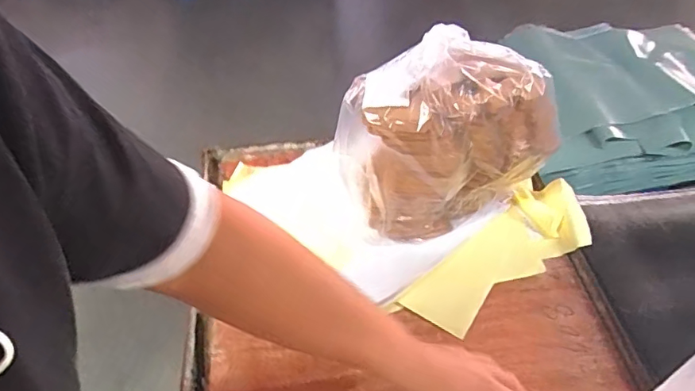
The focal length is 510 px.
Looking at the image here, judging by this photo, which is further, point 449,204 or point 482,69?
point 449,204

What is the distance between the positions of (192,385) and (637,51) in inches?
63.28

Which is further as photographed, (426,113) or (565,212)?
(565,212)

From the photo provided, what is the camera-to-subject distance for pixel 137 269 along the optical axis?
31.4 cm

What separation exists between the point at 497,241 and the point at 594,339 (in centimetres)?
16.6

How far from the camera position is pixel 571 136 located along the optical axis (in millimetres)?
1404

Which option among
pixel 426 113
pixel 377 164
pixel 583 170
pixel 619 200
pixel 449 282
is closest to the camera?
pixel 426 113

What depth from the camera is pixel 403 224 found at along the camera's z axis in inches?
25.54

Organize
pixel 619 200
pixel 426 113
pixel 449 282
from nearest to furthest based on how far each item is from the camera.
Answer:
pixel 426 113
pixel 449 282
pixel 619 200

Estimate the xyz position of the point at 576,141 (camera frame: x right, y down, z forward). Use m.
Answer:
(0.640, -0.151, 1.396)

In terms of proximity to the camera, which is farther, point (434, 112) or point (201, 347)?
point (201, 347)

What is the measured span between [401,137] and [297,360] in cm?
27.8

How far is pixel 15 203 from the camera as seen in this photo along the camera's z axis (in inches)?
7.91

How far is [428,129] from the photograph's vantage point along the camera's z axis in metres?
0.53

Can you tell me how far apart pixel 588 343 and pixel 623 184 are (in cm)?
98.5

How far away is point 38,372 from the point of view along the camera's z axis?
19.6 cm

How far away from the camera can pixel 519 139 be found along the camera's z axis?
0.58 metres

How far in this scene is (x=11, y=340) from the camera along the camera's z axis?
0.19 meters

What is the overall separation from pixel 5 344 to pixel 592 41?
6.098 ft

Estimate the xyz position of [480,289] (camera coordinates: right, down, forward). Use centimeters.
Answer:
(16.7, 11.8, 63.2)

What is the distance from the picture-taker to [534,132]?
60.9 cm

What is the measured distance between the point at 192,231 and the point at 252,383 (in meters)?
0.31

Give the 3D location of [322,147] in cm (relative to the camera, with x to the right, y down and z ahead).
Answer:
(-4.1, -8.1, 85.0)
